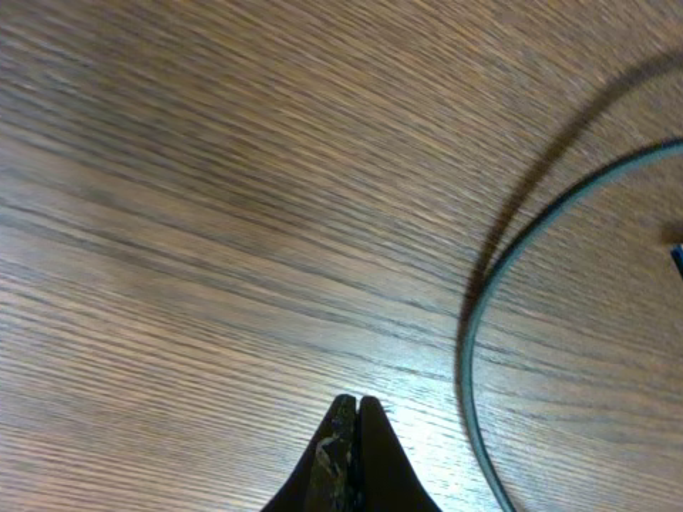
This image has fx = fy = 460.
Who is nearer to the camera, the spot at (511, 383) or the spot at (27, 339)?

the spot at (27, 339)

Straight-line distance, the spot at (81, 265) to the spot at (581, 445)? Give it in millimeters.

169 mm

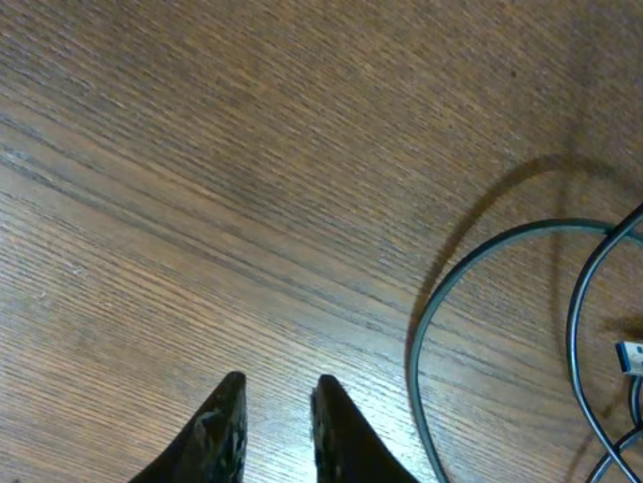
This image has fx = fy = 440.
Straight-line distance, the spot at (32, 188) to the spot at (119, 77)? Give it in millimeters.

46 mm

